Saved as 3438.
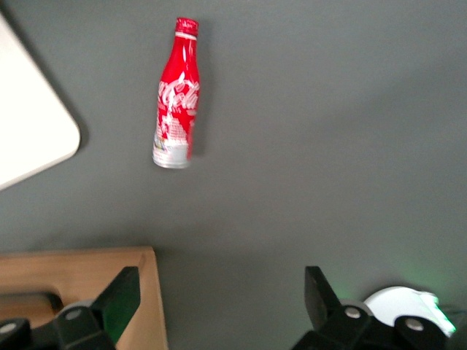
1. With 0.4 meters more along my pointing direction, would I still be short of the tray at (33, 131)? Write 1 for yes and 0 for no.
0
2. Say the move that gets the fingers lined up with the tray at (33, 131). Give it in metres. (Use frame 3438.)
left by 0.271 meters / up by 0.085 meters
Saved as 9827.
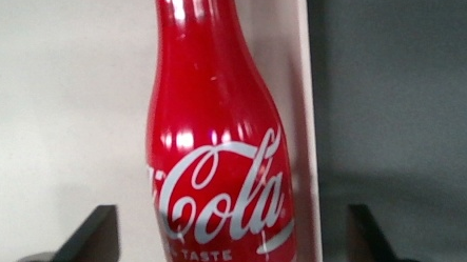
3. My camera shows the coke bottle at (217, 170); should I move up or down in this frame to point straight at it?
up
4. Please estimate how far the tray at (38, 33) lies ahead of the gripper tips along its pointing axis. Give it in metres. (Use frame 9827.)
0.040 meters
